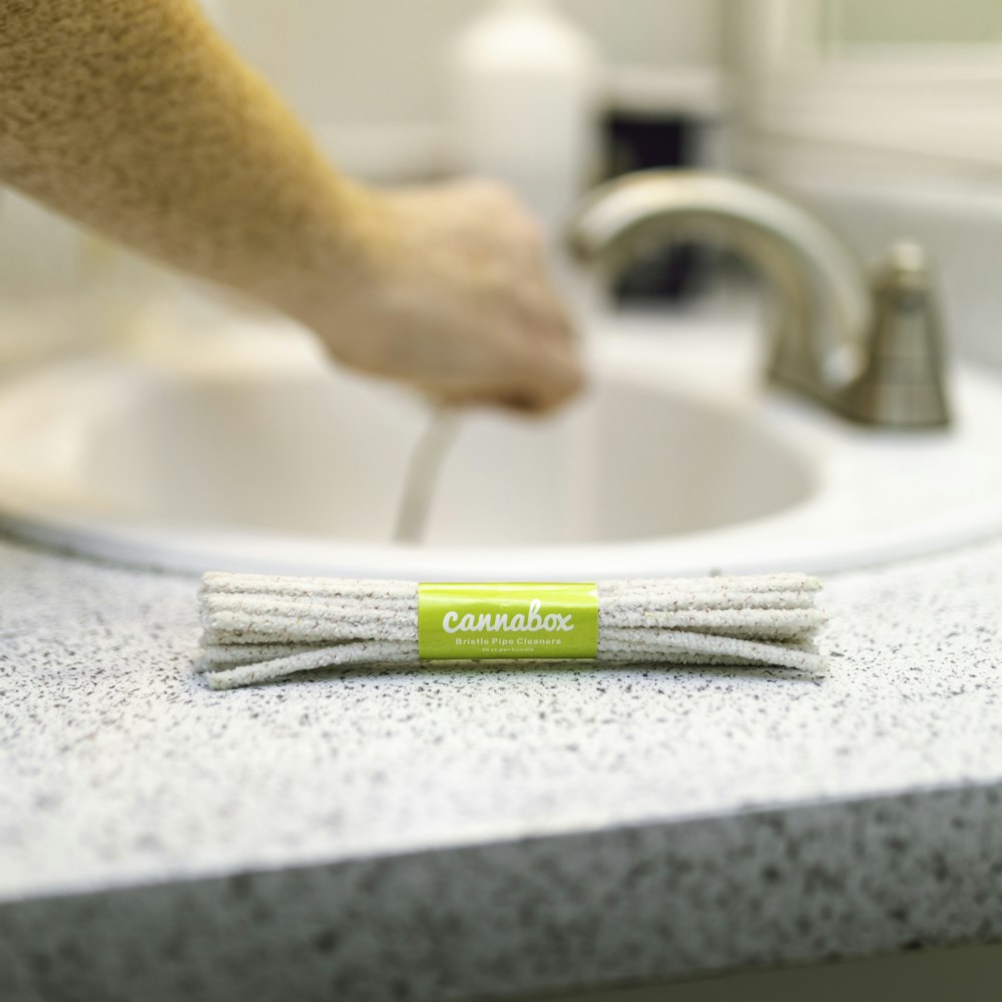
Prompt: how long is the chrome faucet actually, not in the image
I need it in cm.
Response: About 15.2 centimeters

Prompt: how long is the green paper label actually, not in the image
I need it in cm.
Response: About 4.8 centimeters

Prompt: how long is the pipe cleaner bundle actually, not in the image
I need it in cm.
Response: About 16.7 centimeters

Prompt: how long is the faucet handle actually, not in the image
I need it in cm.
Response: About 6.8 centimeters

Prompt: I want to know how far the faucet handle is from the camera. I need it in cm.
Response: About 66.1 centimeters

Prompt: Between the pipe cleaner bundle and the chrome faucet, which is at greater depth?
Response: The chrome faucet

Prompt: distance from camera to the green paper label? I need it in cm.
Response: About 47.1 centimeters

